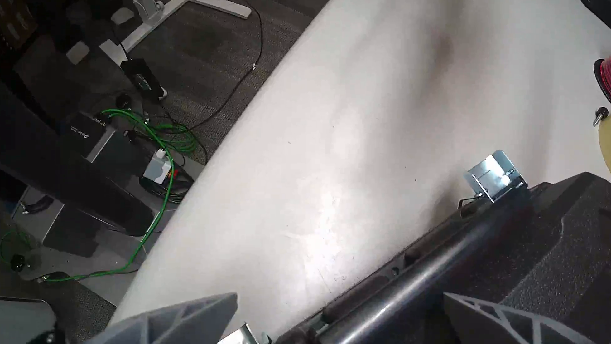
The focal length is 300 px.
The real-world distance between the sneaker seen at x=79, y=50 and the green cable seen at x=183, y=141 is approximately 74.2 cm.
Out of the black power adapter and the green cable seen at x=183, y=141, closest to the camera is the black power adapter.
